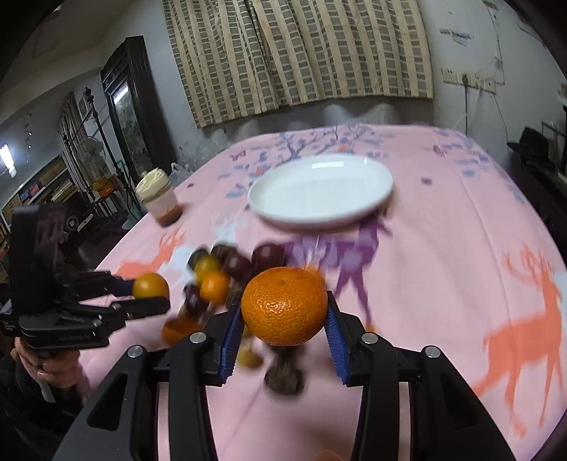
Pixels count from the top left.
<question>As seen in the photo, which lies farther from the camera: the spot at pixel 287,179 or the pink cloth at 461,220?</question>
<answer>spot at pixel 287,179</answer>
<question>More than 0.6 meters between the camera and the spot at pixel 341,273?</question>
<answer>no</answer>
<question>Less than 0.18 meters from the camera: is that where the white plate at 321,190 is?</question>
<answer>no</answer>
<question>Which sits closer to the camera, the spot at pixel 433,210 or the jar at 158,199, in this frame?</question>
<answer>spot at pixel 433,210</answer>
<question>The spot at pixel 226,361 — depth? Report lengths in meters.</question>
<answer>0.068</answer>
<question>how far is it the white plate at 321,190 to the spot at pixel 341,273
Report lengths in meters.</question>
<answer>0.199</answer>
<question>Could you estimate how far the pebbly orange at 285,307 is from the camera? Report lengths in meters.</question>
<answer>0.100</answer>
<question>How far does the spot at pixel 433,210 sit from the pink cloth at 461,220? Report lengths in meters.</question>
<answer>0.049</answer>
